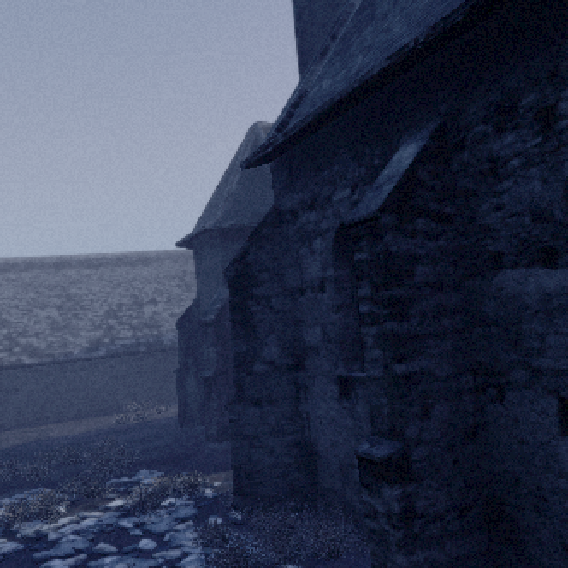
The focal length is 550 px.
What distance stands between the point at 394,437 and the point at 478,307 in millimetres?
1930

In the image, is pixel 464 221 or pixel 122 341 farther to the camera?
pixel 122 341

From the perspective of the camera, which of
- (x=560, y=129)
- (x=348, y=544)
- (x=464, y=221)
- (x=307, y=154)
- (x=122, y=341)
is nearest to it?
(x=560, y=129)

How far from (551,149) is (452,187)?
1.40 metres

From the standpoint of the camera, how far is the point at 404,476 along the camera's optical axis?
6548 millimetres

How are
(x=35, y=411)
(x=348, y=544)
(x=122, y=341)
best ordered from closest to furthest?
1. (x=348, y=544)
2. (x=35, y=411)
3. (x=122, y=341)

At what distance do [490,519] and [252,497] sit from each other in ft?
17.6

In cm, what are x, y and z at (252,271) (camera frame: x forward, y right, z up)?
(1131, -71, 27)

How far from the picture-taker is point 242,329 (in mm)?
11332

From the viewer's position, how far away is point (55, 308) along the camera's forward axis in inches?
1146

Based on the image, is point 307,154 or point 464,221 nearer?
point 464,221

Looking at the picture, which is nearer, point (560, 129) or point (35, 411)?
point (560, 129)

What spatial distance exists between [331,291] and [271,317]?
1748 mm

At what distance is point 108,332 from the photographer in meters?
28.5

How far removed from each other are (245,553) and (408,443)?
393cm

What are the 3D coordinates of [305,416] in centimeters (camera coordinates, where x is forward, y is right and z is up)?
(1106, 36, -262)

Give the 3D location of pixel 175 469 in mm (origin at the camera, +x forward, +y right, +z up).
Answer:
(15153, -3094, -5172)

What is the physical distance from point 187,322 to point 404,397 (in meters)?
15.8

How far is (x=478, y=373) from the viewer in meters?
7.24

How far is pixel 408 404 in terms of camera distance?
668cm

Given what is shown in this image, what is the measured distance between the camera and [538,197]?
6.35 m

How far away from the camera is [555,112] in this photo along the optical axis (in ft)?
20.0

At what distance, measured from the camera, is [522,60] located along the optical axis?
6387mm
